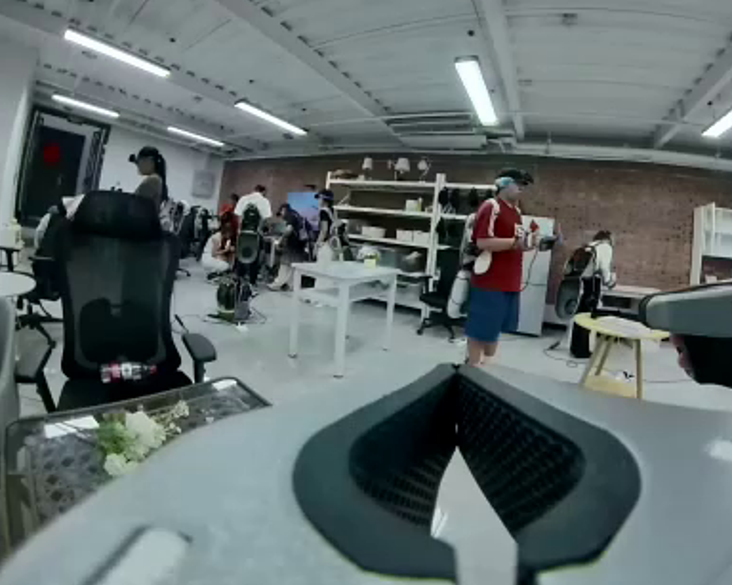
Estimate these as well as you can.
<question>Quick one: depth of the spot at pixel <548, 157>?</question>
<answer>approx. 124.2 in</answer>
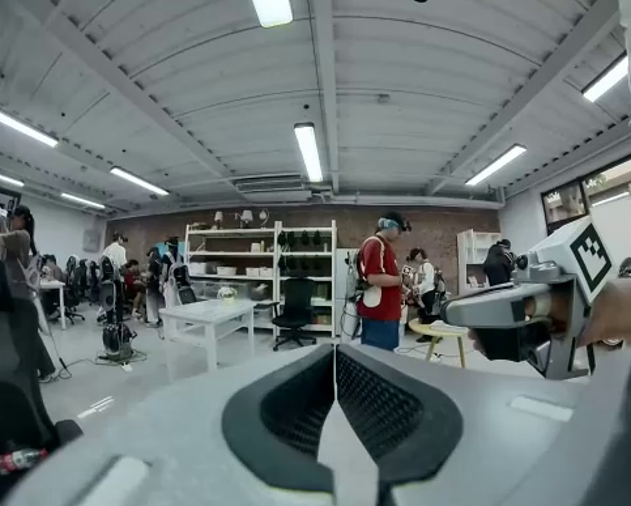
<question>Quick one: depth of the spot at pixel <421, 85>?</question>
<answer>approx. 54.0 in</answer>
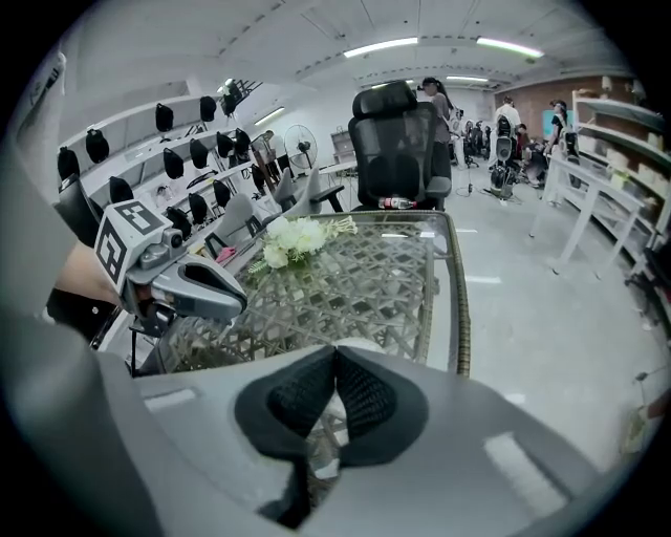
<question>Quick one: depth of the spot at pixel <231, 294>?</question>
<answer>approx. 6.8 in</answer>
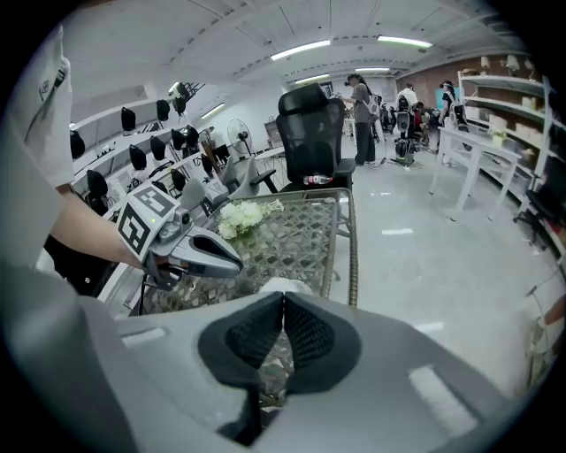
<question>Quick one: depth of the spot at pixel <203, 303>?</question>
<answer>approx. 10.8 in</answer>
